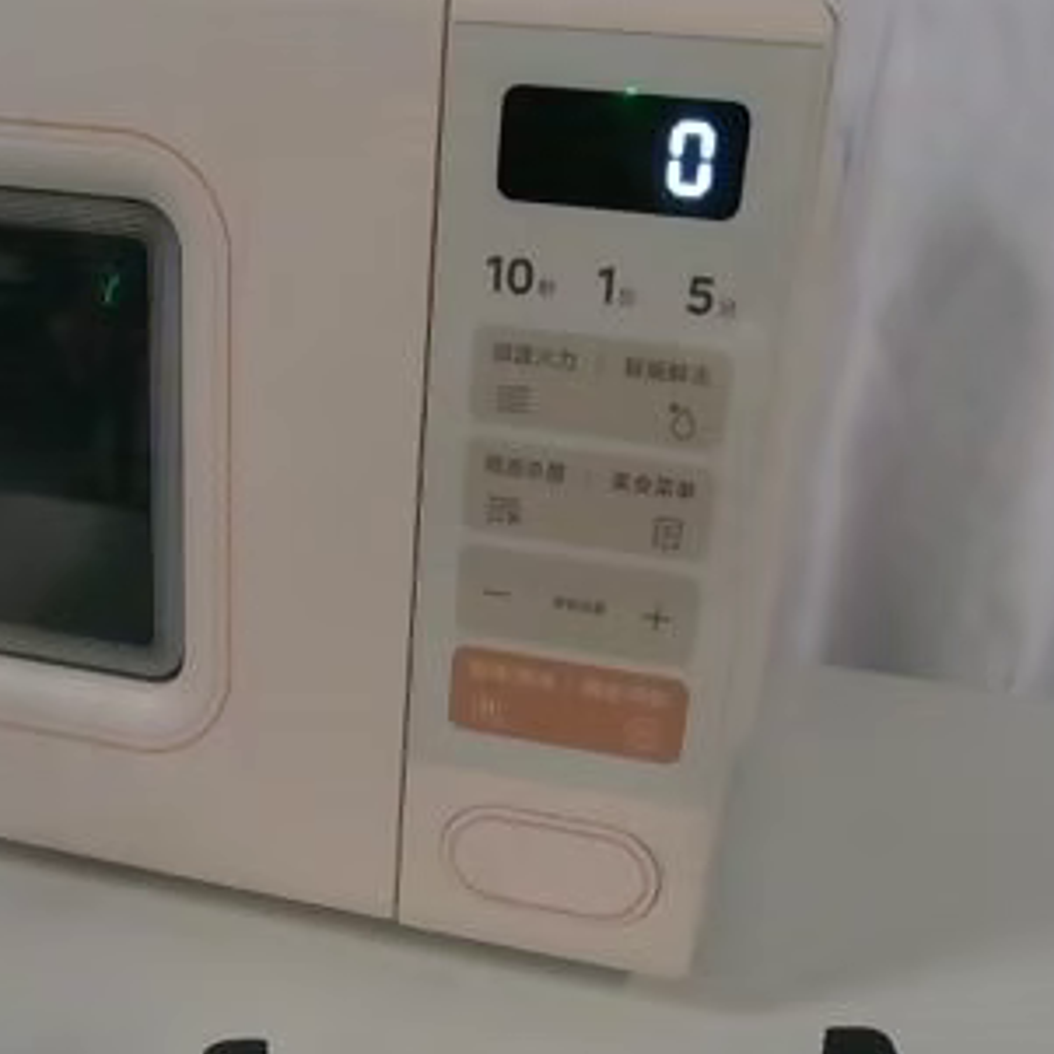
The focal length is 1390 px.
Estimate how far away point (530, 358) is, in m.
0.31
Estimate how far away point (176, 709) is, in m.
0.37
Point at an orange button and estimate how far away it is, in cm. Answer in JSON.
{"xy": [611, 712], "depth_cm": 33.7}
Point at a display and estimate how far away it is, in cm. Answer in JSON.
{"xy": [618, 152], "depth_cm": 29.0}
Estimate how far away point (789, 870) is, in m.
0.44
